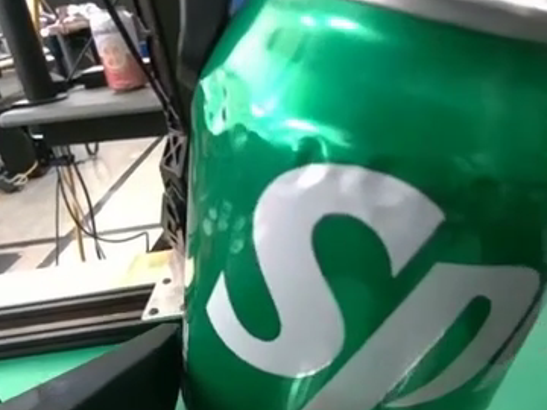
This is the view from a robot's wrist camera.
In the gripper's frame of reference, is the green can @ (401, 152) up or down from the jaws' axis, and how much in cm? up 4.7 cm
